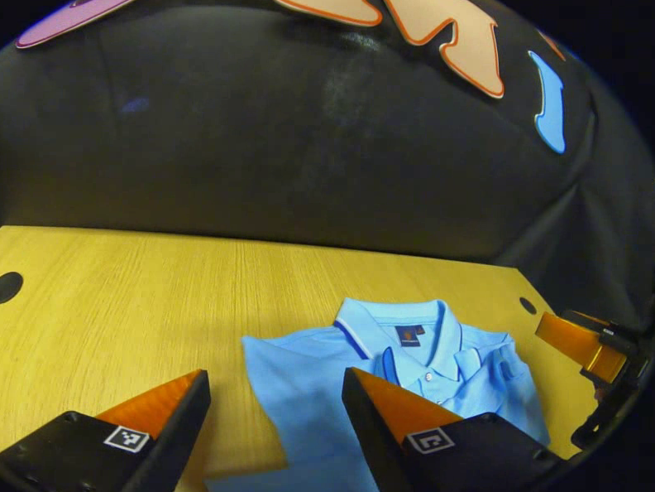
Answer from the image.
Query: Tell me: point (420, 392) or the yellow wooden table at (107, 313), which is nearer the camera? Use a full sentence.
Result: Looking at point (420, 392) and the yellow wooden table at (107, 313), what sits nearer the lens is the yellow wooden table at (107, 313).
Query: Determine whether the black cloth wall at (265, 148) is positioned at a distance of less than 61 cm from the camera.
Result: Yes
Query: Which one is deeper in the image, the light blue polo shirt at (322, 381) or point (397, 205)? Use a full sentence.
Result: Checking point (397, 205) against the light blue polo shirt at (322, 381), the farther from the camera turns out to be point (397, 205).
Query: Could you work out the distance between the black cloth wall at (265, 148) and the yellow wooden table at (107, 313)? Round it. Use a full sentence.
Result: Between the black cloth wall at (265, 148) and the yellow wooden table at (107, 313), the distance is 23 cm.
Query: What's the distance between the light blue polo shirt at (322, 381) and point (327, 132)? Round it. Use a full sentence.
Result: The distance from the light blue polo shirt at (322, 381) to point (327, 132) is 26 cm.
Query: is point (498, 219) further away than 20 cm from cam
Result: Yes
